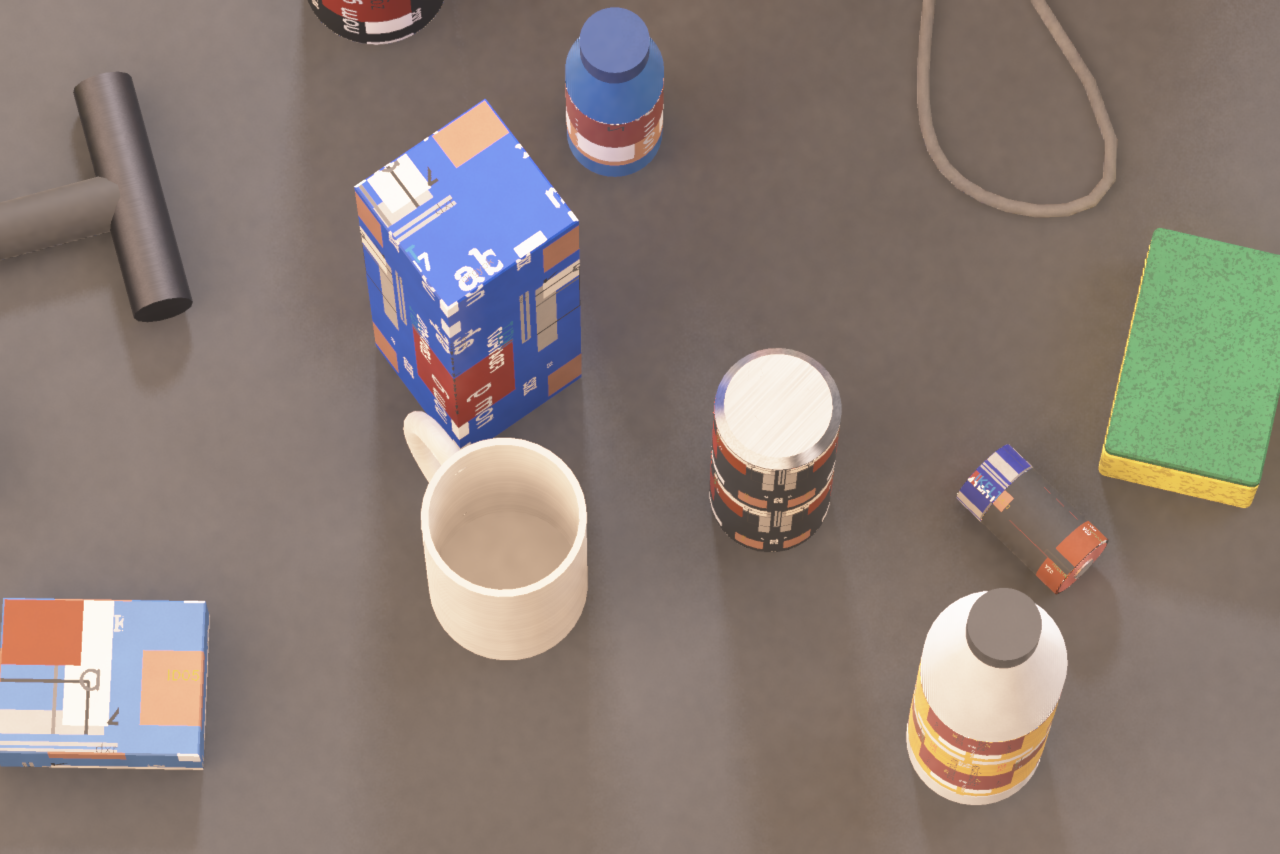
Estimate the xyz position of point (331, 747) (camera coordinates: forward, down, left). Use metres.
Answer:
(2.358, 0.139, 0.133)

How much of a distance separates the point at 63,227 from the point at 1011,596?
0.486 meters

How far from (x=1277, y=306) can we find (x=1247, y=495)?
0.275ft

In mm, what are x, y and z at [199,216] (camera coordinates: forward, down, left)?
(2429, -94, 196)

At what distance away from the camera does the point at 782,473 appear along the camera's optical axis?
89.19 inches

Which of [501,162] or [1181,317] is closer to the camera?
[501,162]

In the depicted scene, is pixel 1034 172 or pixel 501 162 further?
pixel 1034 172

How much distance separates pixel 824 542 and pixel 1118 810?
0.174 metres

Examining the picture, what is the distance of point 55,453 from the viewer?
239.6 cm

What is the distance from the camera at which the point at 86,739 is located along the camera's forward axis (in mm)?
2331

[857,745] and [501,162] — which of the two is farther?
[857,745]

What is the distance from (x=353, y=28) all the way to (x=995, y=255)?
30.4 centimetres

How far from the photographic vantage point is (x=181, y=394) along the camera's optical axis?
240.5 cm

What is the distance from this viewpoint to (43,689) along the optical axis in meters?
2.338

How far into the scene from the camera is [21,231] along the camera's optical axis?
240.2cm

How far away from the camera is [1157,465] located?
2362mm

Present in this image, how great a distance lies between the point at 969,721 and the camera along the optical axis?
7.296 ft
